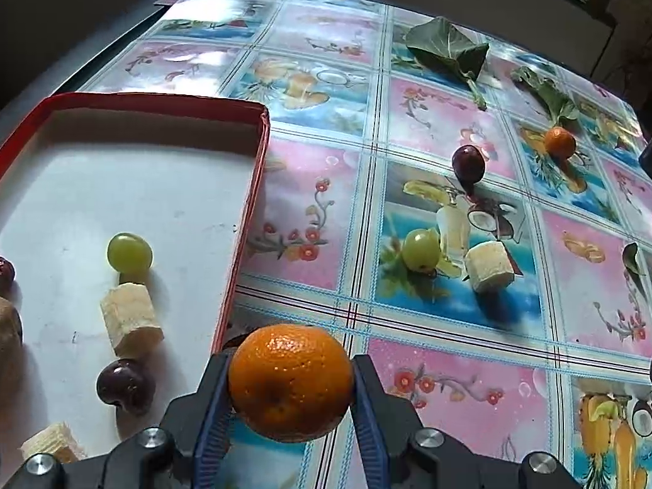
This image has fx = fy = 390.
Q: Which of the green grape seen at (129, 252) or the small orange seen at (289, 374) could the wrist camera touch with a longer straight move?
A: The green grape
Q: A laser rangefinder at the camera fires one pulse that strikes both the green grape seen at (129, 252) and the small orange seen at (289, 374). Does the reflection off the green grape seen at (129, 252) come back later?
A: Yes
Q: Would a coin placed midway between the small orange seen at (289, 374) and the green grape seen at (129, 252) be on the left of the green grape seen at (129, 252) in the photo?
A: No
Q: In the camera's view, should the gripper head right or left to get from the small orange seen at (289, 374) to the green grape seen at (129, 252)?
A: Left
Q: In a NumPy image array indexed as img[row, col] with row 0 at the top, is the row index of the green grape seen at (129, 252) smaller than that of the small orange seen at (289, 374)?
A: Yes
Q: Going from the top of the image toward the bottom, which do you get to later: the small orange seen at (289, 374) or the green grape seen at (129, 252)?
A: The small orange
